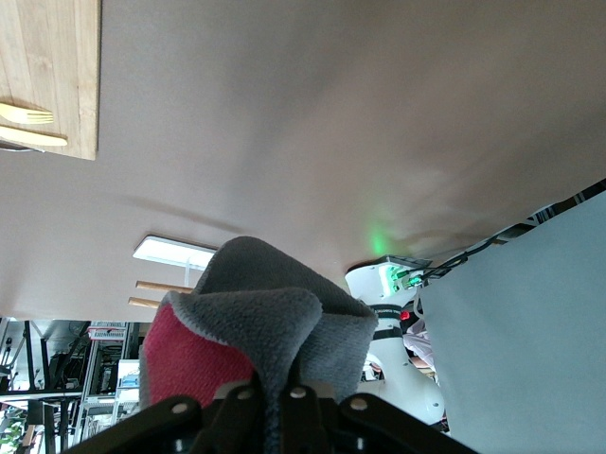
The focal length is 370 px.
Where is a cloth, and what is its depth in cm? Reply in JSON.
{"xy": [259, 311], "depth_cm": 14.7}
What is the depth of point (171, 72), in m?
0.416
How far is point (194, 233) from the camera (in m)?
0.758
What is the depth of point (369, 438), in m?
0.101
